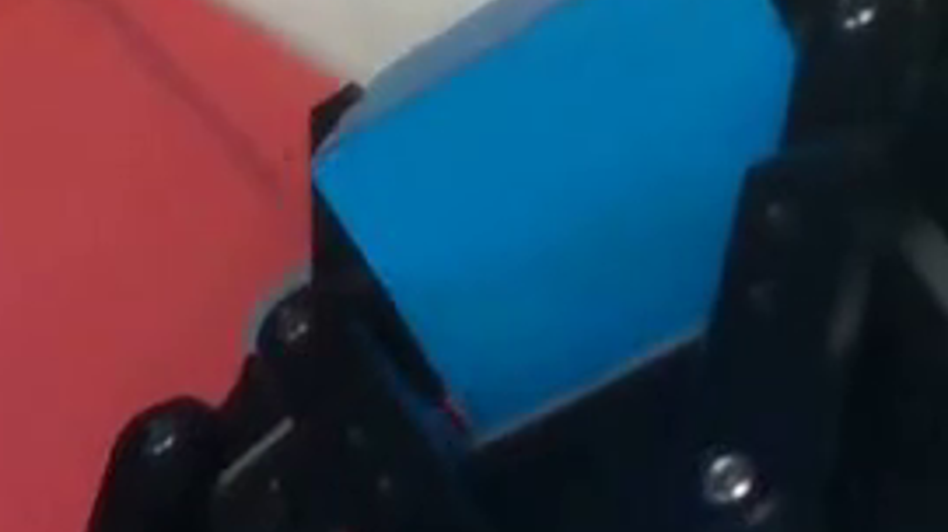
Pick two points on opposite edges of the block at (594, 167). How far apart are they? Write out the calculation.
Physical size: about 4.4 cm
Edges: (389, 297), (795, 42)
Size in the image = sqrt((795 - 389)^2 + (297 - 42)^2) = 479 px
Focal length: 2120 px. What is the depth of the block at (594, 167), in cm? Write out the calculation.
Depth = focal length * physical size / size in the image = 2120 * 4.4 / 479 = 19.5 cm
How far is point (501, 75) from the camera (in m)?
0.197
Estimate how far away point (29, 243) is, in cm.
39.9
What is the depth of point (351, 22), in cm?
37.2
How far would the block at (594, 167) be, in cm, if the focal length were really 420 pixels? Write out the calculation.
Depth = focal length * physical size / size in the image = 420 * 4.4 / 479 = 3.9 cm
